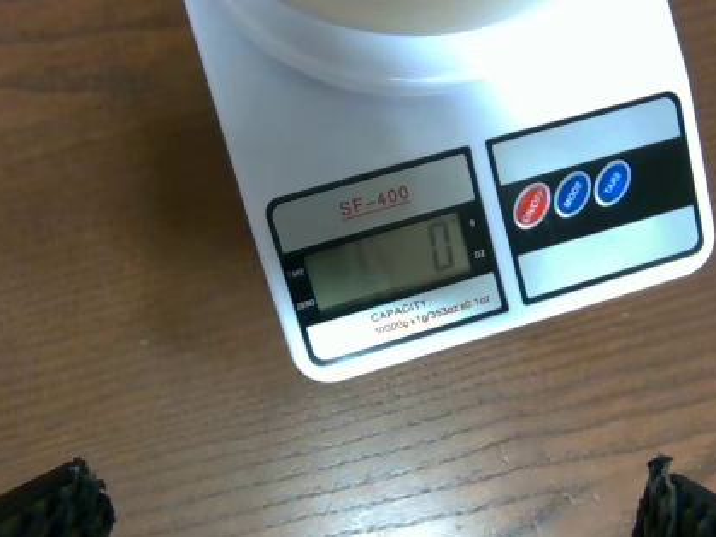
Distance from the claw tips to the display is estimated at 0.097 m.
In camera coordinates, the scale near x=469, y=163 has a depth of 0.179 m.
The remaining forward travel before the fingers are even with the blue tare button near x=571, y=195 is 0.111 m.
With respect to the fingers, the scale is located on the right.
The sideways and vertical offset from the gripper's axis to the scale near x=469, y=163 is 0.030 m right and 0.035 m up.
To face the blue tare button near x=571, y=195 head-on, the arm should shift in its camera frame up.
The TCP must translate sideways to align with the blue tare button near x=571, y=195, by 0.065 m right.
